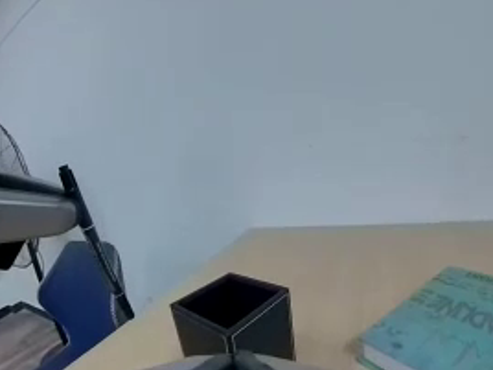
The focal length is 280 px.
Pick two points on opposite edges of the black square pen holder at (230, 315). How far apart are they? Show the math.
Physical span ≈ 11.4 cm
Opposite edges: (173, 314), (291, 318)
Span in pixels = sqrt((291 - 173)^2 + (318 - 314)^2) = 118 px
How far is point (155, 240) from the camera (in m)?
1.152
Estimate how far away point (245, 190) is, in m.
0.916
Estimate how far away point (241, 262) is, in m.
0.661
